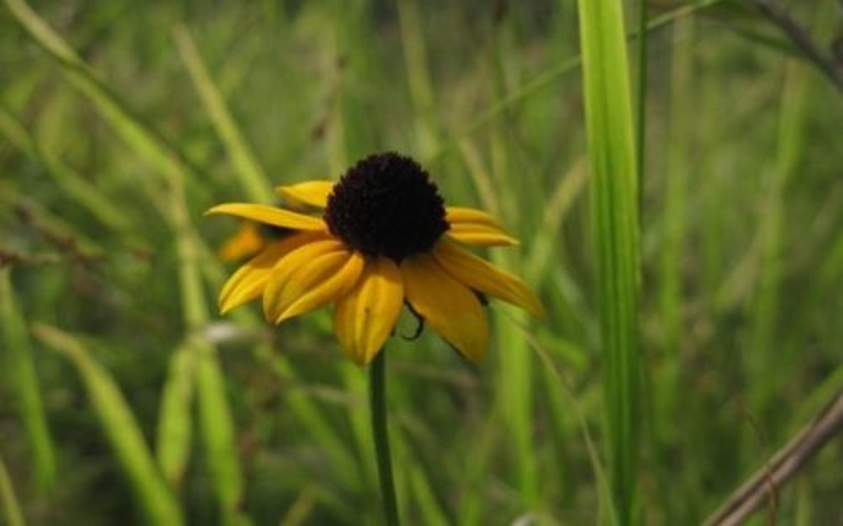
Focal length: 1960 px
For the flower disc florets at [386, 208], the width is 0.018 m.
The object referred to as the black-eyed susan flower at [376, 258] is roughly 0.048 m long.
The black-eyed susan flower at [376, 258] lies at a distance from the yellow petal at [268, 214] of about 0.017 m.
